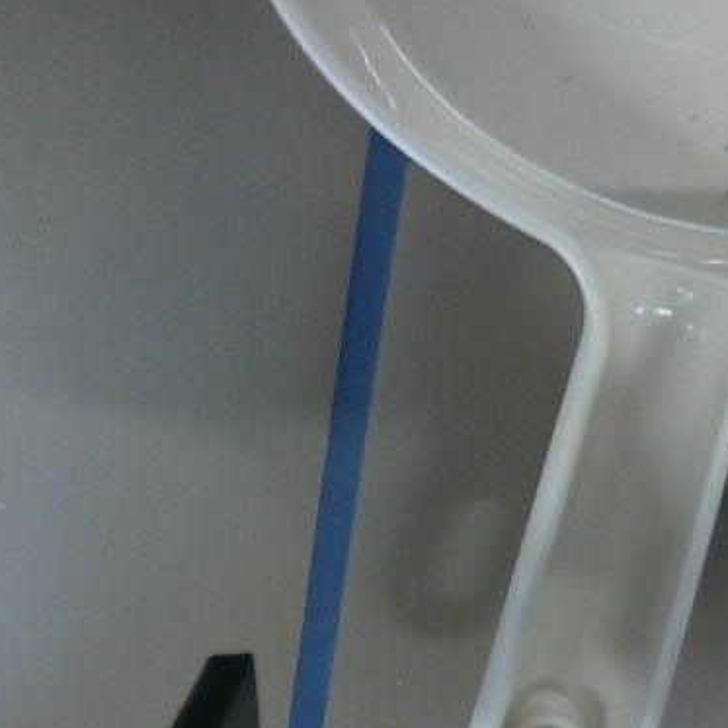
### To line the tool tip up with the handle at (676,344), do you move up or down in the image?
Up.

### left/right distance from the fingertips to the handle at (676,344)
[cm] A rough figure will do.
4 cm to the right or so.

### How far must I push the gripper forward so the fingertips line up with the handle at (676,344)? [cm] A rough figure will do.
Approx. 4 cm.

